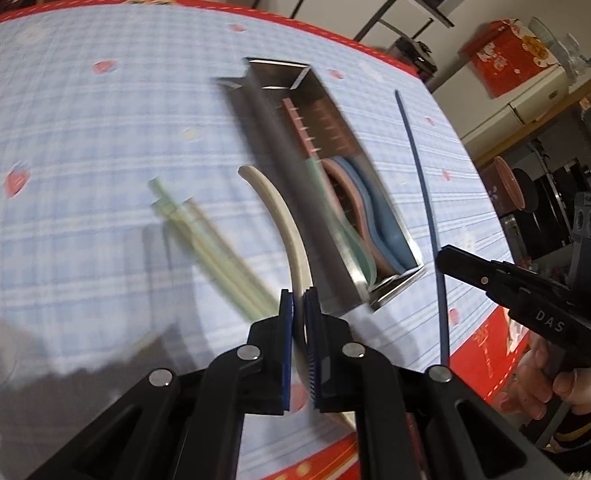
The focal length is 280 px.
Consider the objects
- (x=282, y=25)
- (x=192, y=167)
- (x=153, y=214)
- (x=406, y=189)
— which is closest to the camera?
(x=153, y=214)

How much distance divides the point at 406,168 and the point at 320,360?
1.254 ft

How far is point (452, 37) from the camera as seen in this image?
1284mm

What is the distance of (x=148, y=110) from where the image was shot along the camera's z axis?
0.726 ft

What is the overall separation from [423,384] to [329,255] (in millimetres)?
180

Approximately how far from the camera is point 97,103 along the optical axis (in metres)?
0.20

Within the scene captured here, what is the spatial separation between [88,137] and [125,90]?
6.9cm

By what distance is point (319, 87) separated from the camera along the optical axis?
0.30 m

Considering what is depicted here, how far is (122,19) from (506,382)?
862 mm

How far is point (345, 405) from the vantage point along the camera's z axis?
0.07 metres

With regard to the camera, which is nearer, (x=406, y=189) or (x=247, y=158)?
(x=247, y=158)

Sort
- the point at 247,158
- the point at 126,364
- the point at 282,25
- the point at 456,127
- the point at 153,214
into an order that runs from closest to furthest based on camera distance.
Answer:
the point at 126,364 < the point at 153,214 < the point at 247,158 < the point at 282,25 < the point at 456,127

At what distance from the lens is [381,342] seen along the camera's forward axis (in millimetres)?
255

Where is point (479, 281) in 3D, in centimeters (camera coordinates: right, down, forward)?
(12.4, 2.9, 15.9)

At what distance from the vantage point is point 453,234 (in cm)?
39.7

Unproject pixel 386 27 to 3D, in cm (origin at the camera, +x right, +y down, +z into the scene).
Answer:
(51.8, -119.5, 117.9)

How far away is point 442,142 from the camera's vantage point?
518mm

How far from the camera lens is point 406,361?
26.2 cm

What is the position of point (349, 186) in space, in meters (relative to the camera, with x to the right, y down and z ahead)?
(0.056, -0.055, 0.281)

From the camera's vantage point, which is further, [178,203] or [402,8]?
[402,8]

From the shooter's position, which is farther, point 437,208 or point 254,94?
point 437,208

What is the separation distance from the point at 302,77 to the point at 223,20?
187 millimetres

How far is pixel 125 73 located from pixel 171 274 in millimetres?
225
